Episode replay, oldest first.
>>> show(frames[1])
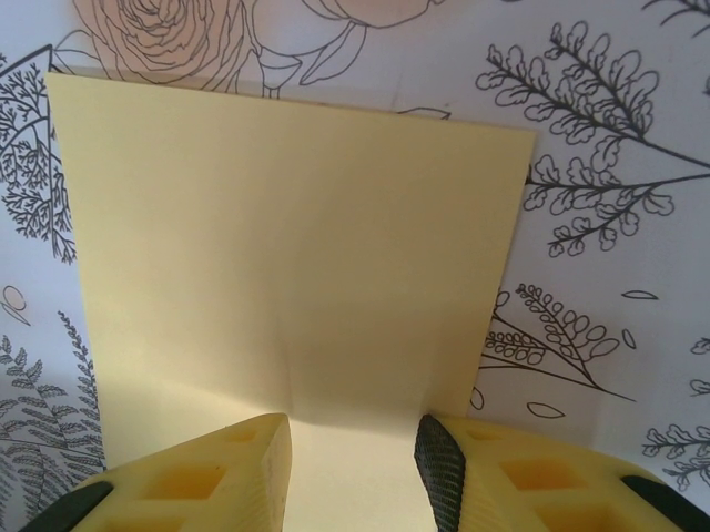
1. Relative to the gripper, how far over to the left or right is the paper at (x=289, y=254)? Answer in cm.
1.5 cm to the left
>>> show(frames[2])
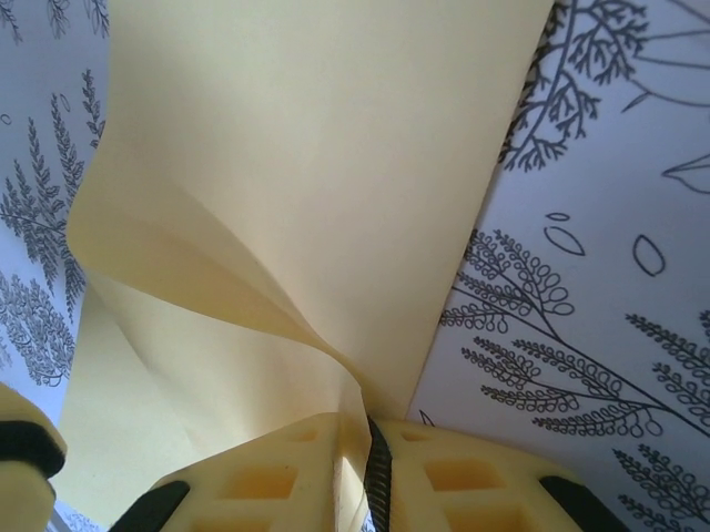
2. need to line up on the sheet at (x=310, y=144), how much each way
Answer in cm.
1.0 cm to the left; 5.8 cm up
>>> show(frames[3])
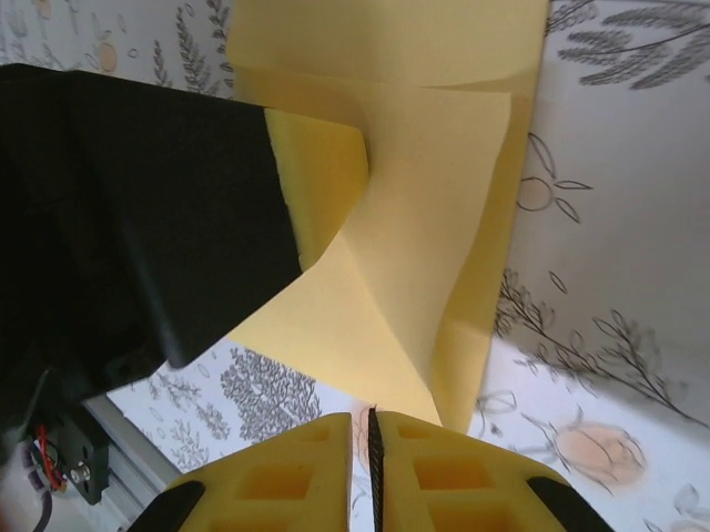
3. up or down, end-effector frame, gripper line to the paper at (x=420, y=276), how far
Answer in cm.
1.8 cm up
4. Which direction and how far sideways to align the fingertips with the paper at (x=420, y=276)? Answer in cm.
1.7 cm to the right
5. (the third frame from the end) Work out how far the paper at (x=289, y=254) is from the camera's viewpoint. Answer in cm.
8.6 cm
